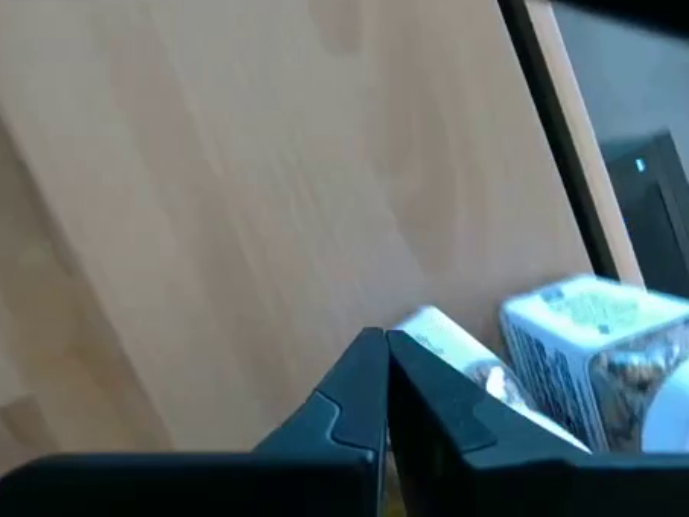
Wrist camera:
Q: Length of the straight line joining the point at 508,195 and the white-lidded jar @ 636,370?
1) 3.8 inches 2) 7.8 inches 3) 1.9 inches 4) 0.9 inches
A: 1
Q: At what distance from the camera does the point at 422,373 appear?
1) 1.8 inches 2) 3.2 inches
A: 2
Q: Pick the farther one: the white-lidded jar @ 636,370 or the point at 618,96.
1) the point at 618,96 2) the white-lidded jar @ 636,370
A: 1
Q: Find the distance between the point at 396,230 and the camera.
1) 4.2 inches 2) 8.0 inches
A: 2
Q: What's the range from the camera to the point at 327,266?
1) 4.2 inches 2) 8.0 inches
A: 2
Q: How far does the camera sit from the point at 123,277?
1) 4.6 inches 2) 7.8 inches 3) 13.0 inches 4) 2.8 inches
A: 2
